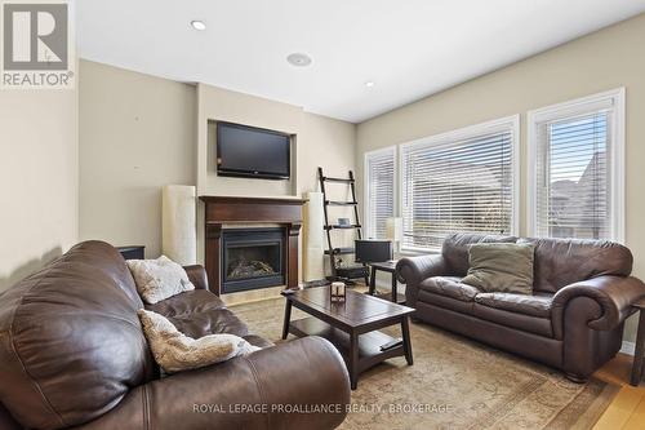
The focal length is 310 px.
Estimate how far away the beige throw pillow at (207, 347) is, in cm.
97.6
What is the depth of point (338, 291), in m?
2.56
